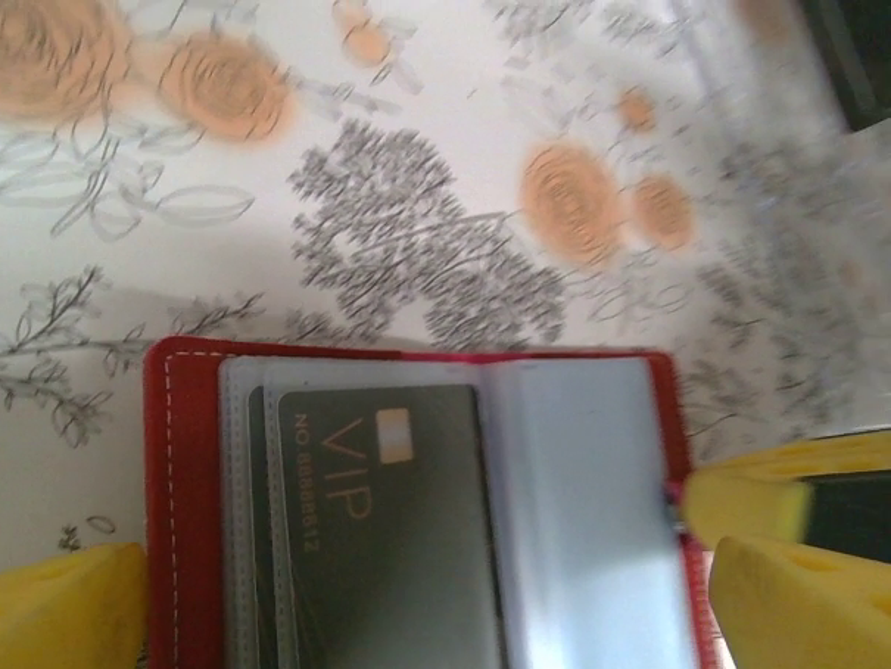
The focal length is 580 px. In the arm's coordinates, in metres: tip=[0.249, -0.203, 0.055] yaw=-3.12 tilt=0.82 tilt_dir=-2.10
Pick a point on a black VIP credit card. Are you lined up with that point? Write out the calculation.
Black VIP credit card: at (392, 560)
Spot straight below the gripper: (375, 550)
Error right in the picture ≈ 0.004 m
Error up in the picture ≈ -0.002 m
Picture right, in the arm's axes = (cos(yaw), sin(yaw)) = (cos(-3.12), sin(-3.12)) = (-1.000, -0.022)
Picture up, in the arm's axes = (-sin(yaw), cos(yaw)) = (0.022, -1.000)
Move = error right × picture right + error up × picture up = 0.004 × (-1.000, -0.022) + (-0.002) × (0.022, -1.000) = (-0.004, 0.002) m
Target = tip + move = (0.249, -0.203) + (-0.004, 0.002) = (0.245, -0.201) m
Length of the move = √((-0.004)² + 0.002²) = 0.004 m
Lined up (within 0.02 m)? 0.004 < 0.02, so yes
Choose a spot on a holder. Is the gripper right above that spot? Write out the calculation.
Holder: at (186, 516)
Spot straight below the gripper: (375, 550)
Error right in the picture ≈ -0.036 m
Error up in the picture ≈ 0.008 m
Picture right, in the arm's axes = (cos(yaw), sin(yaw)) = (cos(-3.12), sin(-3.12)) = (-1.000, -0.022)
Picture up, in the arm's axes = (-sin(yaw), cos(yaw)) = (0.022, -1.000)
Move = error right × picture right + error up × picture up = -0.036 × (-1.000, -0.022) + 0.008 × (0.022, -1.000) = (0.036, -0.007) m
Target = tip + move = (0.249, -0.203) + (0.036, -0.007) = (0.285, -0.210) m
Length of the move = √(0.036² + (-0.007)²) = 0.037 m
Lined up (within 0.02 m)? 0.037 ≥ 0.02, so no
